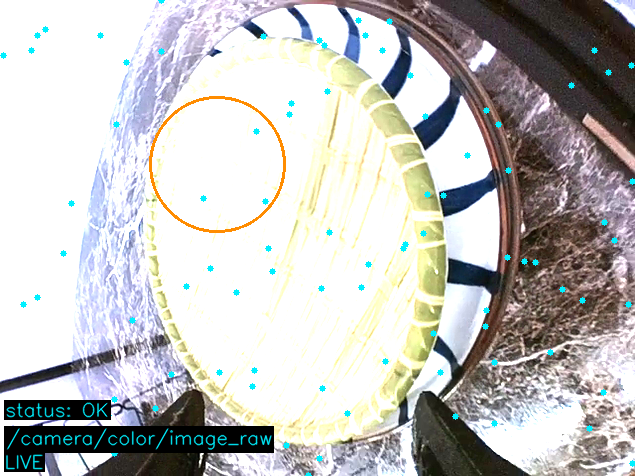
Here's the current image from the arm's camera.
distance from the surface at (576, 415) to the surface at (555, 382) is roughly 19 millimetres
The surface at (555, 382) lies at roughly 100 millimetres from the camera.
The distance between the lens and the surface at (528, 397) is 107 millimetres.
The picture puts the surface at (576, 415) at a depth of 93 millimetres.
